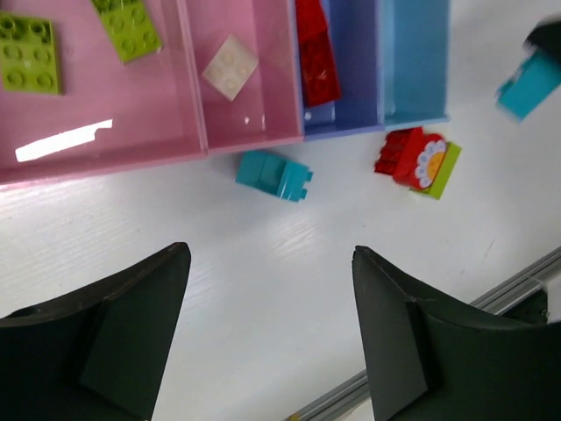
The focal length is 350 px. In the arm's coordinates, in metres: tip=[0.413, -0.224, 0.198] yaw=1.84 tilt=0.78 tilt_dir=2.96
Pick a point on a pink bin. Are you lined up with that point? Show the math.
Pink bin: pixel (119, 117)
Going straight down, the gripper lands at: (195, 195)
Gap right in the image ≈ -0.058 m
Gap up in the image ≈ 0.066 m
Image right, in the arm's axes = (cos(yaw), sin(yaw)) = (cos(1.84), sin(1.84)) = (-0.266, 0.964)
Image up, in the arm's axes = (-sin(yaw), cos(yaw)) = (-0.964, -0.266)
Move = gap right · image right + gap up · image up = -0.058 · (-0.266, 0.964) + 0.066 · (-0.964, -0.266) = (-0.048, -0.073) m
Goal = tip + move = (0.413, -0.224) + (-0.048, -0.073) = (0.365, -0.297) m
Length of the move = √((-0.048)² + (-0.073)²) = 0.087 m
Lined up (within 0.02 m)? 0.087 ≥ 0.02, so no
